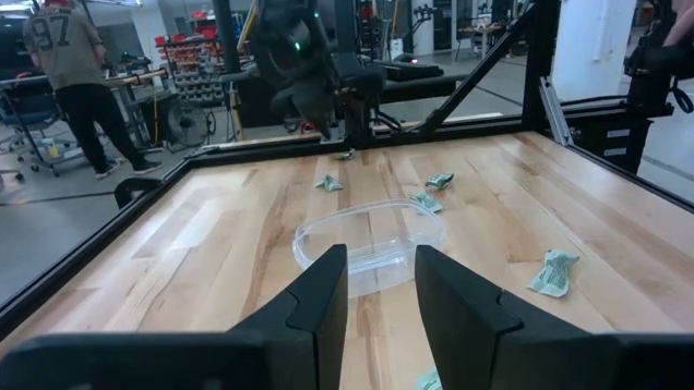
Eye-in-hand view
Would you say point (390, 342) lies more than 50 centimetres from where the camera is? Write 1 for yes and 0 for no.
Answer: 0
